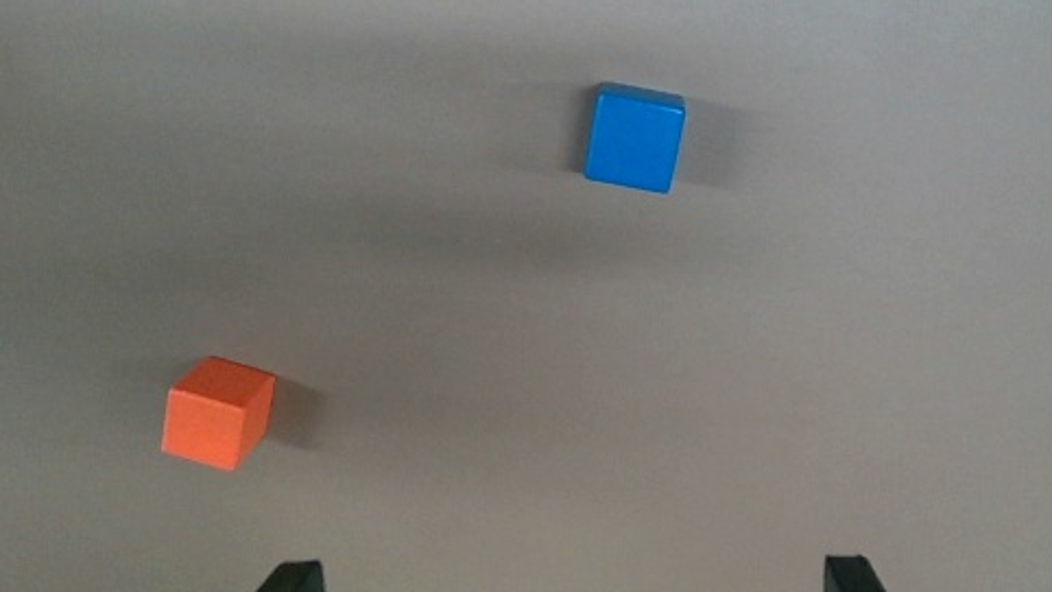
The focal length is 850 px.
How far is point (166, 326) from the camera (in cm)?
58.0
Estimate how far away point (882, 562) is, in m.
0.62
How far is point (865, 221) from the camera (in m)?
0.53
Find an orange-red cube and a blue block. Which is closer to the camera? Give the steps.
Orange-red cube: at (219, 411), depth ≈ 54.3 cm
Blue block: at (636, 138), depth ≈ 47.5 cm
Depths: 47.5 < 54.3
Closer: blue block
